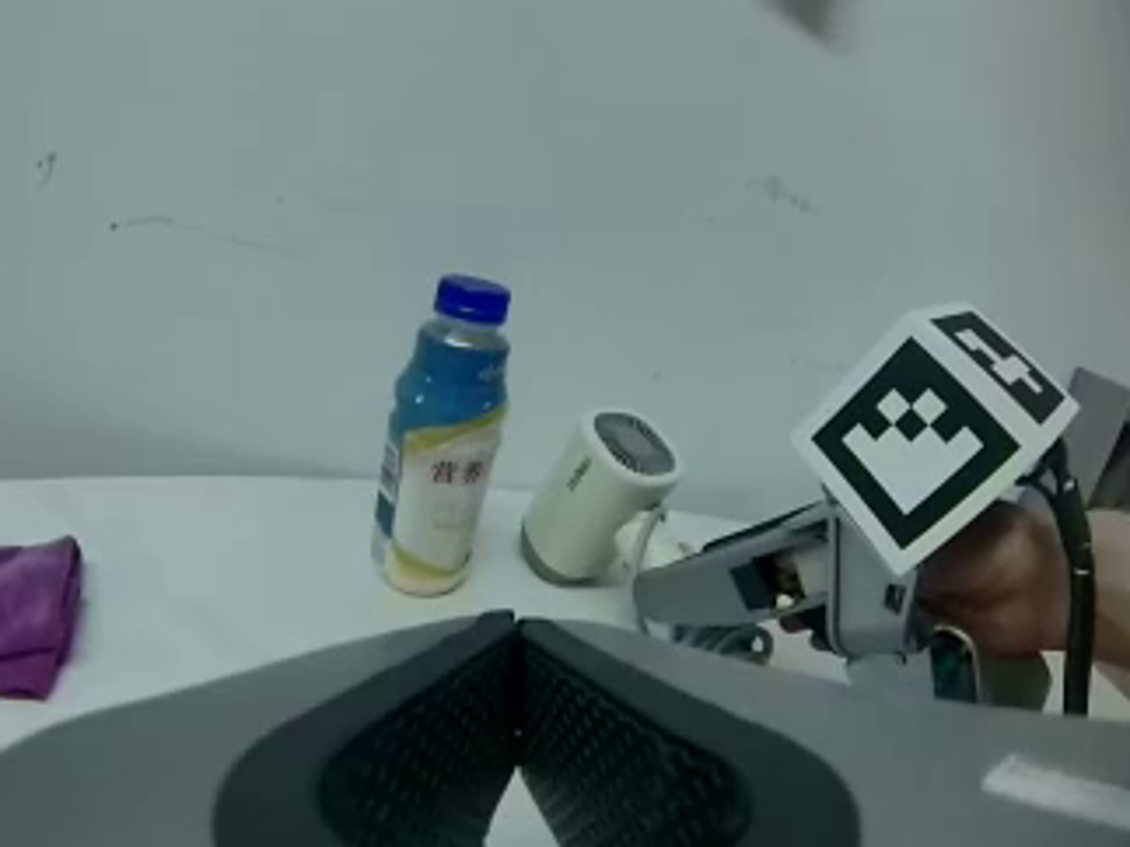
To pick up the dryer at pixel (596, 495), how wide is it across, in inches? About 2.8 in across.
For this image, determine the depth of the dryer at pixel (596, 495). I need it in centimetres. Looks like 32.3 cm.
